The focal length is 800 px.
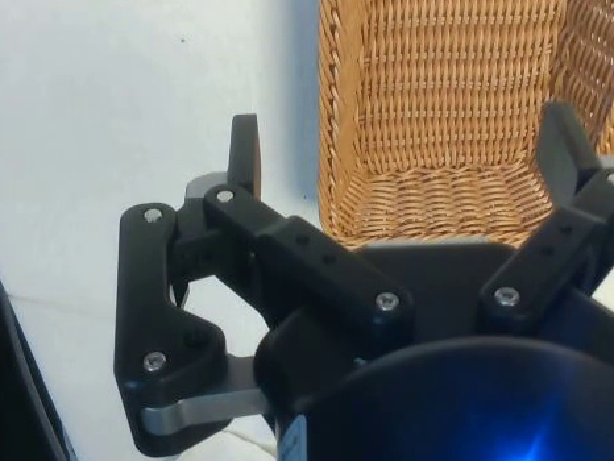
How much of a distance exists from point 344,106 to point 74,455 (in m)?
0.579

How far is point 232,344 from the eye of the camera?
76.5cm

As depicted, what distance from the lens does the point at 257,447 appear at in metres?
0.888

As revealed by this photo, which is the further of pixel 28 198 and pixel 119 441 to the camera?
pixel 119 441

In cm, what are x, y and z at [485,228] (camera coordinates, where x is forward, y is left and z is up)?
(59.7, -13.3, 0.1)

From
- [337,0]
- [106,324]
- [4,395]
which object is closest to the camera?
[337,0]

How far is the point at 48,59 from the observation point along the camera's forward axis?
1.759 ft

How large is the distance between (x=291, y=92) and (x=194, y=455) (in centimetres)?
48.8

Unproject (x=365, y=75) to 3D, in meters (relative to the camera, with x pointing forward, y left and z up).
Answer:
(0.545, -0.040, 0.105)

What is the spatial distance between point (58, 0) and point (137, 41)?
0.054 meters

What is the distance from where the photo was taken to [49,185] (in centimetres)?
61.4

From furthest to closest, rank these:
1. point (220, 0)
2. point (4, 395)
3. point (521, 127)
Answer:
1. point (4, 395)
2. point (521, 127)
3. point (220, 0)

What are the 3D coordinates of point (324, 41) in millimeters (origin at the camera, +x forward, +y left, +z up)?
(468, -10, 110)

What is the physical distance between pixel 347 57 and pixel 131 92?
0.525ft

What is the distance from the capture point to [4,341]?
4.275 feet

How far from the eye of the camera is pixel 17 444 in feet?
3.891

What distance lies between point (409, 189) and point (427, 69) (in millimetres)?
100

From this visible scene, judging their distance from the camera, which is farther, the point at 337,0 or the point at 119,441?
the point at 119,441

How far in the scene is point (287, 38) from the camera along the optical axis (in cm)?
53.6

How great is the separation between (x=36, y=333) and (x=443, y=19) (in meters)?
0.465

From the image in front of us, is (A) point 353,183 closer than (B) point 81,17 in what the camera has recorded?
No

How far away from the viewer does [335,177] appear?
1.808 feet

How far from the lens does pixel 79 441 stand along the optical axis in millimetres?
876
